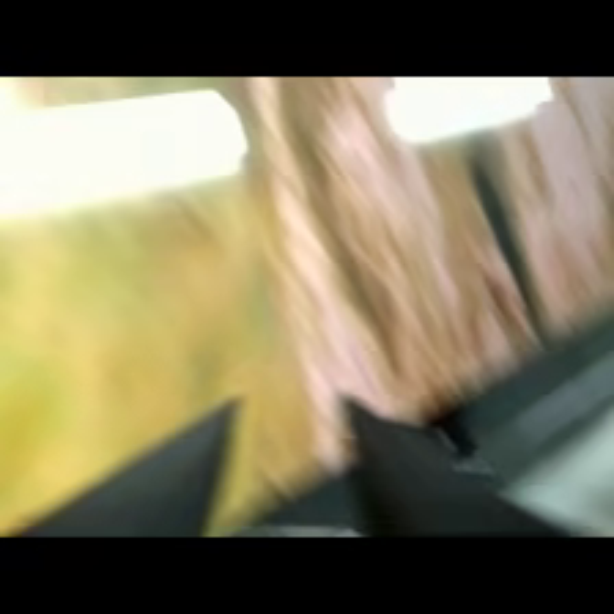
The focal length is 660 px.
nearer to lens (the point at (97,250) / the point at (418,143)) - the point at (97,250)
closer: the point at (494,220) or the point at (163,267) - the point at (163,267)
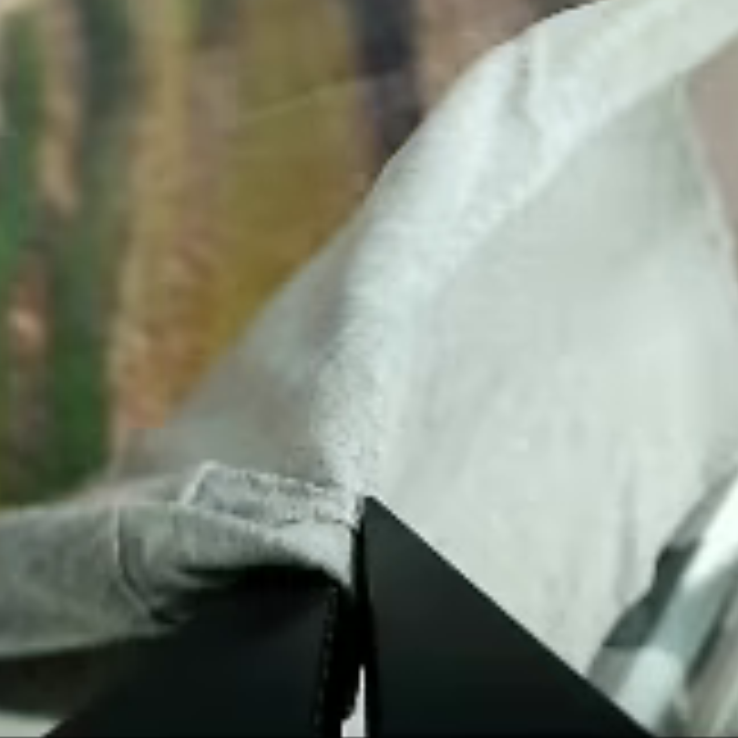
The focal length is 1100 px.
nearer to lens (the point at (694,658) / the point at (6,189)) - the point at (6,189)
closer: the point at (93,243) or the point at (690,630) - the point at (93,243)
